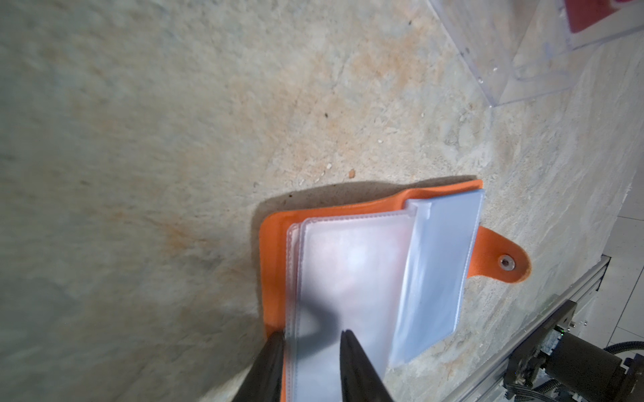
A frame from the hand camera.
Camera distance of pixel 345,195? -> 3.8 inches
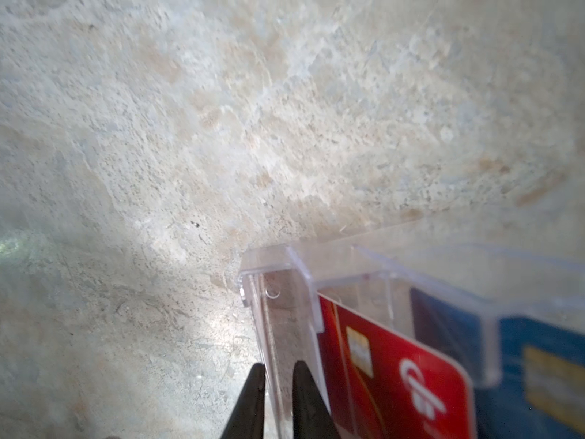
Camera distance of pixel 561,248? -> 4.3 inches
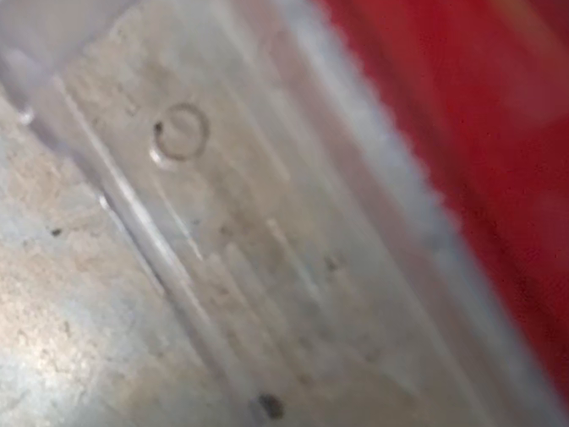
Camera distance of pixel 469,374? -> 3.4 inches
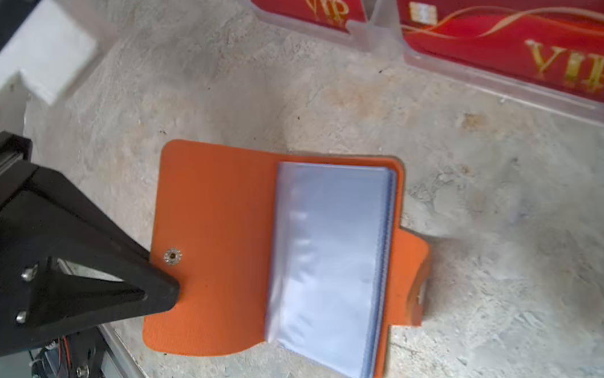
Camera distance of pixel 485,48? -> 5.8 inches
